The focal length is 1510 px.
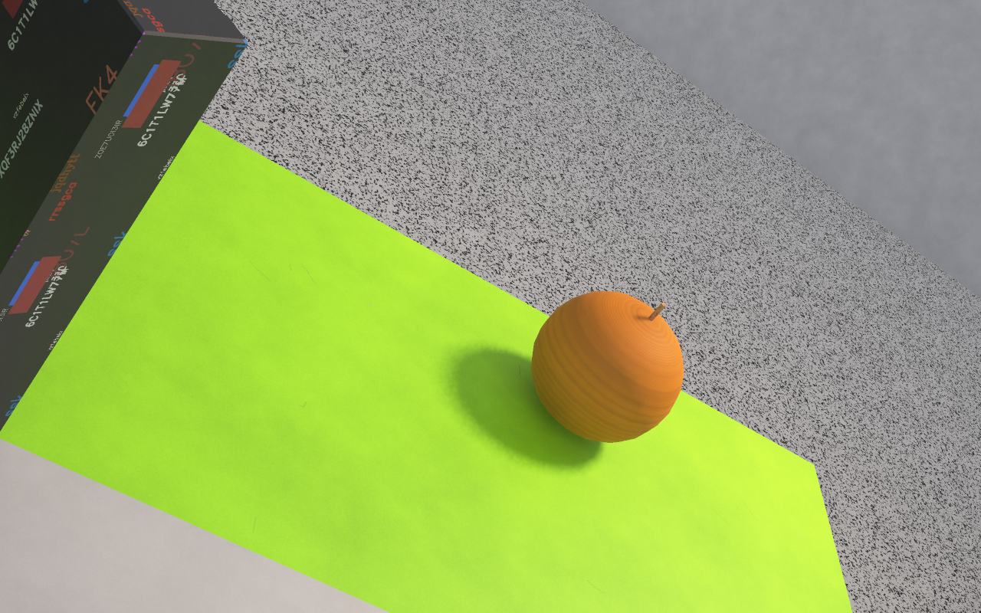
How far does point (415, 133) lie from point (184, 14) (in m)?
2.110

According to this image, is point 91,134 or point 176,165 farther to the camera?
point 176,165

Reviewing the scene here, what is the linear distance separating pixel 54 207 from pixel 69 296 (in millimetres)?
48

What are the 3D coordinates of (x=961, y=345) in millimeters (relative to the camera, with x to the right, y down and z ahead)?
(1049, 88, 3353)

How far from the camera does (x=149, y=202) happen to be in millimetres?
652

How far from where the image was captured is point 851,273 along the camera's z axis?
326.5 centimetres

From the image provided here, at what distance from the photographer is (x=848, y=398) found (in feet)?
9.140

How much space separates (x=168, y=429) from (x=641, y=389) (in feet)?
0.744

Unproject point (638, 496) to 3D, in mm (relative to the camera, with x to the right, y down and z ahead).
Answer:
(71, 90, 717)

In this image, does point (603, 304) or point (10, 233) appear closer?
point (10, 233)

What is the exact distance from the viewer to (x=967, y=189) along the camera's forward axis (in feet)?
11.647

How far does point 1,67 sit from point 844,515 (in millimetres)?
2183

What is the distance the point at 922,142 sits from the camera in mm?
3514

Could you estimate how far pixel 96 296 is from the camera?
587 mm

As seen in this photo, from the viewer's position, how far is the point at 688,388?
8.005ft

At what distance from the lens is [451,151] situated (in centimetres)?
254.0

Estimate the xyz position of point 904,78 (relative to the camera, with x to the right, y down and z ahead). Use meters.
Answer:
(0.949, -0.522, 3.448)

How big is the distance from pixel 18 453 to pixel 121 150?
0.136 m

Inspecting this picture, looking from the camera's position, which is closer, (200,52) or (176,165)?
(200,52)

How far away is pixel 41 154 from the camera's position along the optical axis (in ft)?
1.372

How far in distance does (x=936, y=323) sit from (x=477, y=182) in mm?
1346
